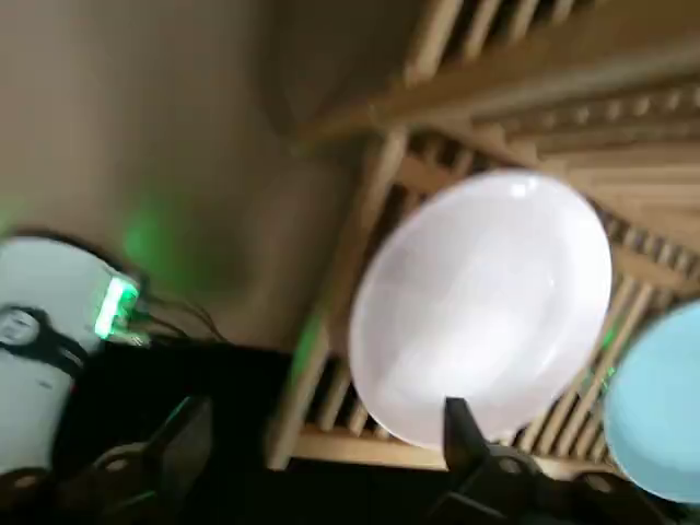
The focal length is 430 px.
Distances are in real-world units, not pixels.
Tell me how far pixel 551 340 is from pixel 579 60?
0.209 meters

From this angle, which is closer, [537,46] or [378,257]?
[537,46]

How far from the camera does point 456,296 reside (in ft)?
0.853

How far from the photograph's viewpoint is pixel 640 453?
1.152ft

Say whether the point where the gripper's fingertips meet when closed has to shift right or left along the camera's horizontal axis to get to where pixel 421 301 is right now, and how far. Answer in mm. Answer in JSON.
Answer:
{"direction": "right", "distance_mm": 49}

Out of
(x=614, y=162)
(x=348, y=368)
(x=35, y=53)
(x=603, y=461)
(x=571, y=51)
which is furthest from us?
(x=603, y=461)

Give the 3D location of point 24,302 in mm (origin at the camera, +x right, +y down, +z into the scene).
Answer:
(-363, 38, 466)

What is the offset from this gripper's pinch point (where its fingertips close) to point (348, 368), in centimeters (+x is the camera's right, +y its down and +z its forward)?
(0.6, 0.8, 9.6)

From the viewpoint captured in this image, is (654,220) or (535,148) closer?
(535,148)

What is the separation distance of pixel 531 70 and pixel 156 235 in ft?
1.652

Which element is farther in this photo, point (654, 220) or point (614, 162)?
point (654, 220)

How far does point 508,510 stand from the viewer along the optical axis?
79 mm

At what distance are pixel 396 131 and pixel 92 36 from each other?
0.268m

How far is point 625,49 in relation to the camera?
100 mm

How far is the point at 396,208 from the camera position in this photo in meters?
0.224

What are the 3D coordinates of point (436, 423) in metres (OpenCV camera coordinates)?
(0.055, 0.100, 0.273)

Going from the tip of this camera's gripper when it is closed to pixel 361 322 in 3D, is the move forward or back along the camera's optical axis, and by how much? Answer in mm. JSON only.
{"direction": "forward", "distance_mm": 81}

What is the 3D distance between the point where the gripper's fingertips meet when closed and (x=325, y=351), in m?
0.084

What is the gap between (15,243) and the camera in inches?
19.12

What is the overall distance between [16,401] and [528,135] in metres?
0.532

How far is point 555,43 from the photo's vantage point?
12.0 cm

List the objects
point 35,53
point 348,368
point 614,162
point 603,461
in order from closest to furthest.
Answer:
point 614,162, point 348,368, point 35,53, point 603,461

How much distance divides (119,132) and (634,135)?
408 mm

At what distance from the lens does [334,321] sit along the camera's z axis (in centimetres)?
23.3

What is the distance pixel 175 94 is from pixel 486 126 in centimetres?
28.2

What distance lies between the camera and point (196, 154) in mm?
424

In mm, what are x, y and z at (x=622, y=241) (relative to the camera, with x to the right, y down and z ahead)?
(190, -19, 295)
